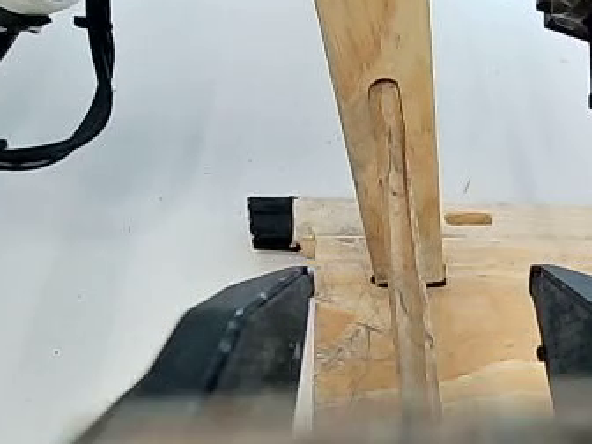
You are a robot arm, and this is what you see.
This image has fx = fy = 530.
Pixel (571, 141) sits 381 mm from the camera.
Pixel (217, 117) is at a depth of 404 mm.
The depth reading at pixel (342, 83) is 166 mm.
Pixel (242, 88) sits 424 mm from the camera.
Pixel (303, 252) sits 303 mm from the camera.
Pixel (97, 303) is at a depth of 306 mm.
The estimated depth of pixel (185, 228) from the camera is 338 mm.
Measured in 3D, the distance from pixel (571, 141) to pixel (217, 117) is 261 mm.
